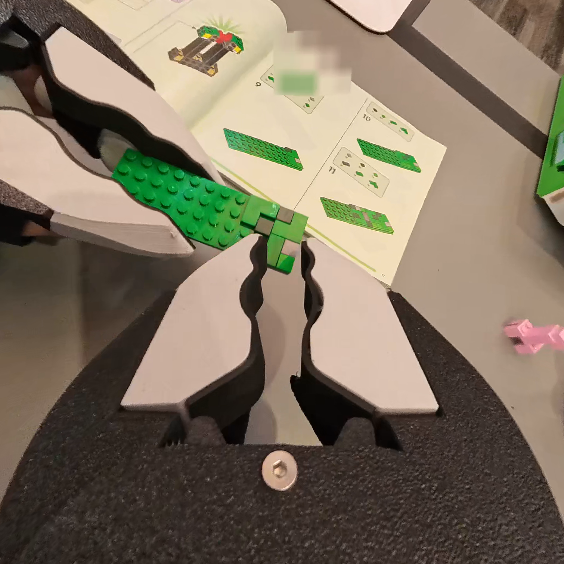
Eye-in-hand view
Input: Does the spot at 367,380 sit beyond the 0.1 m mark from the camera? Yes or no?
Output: No.
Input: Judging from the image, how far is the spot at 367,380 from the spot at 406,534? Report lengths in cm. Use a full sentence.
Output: Measured point to point, the spot at 367,380 and the spot at 406,534 are 2.8 cm apart.
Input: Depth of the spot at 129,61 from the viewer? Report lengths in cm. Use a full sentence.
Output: The spot at 129,61 is at a depth of 13.3 cm.
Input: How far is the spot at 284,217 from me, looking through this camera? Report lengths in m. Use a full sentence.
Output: The distance between the lens and the spot at 284,217 is 0.153 m.
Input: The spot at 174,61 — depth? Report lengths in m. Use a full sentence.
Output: In this image, the depth of the spot at 174,61 is roughly 0.220 m.
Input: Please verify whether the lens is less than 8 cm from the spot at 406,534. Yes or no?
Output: Yes.
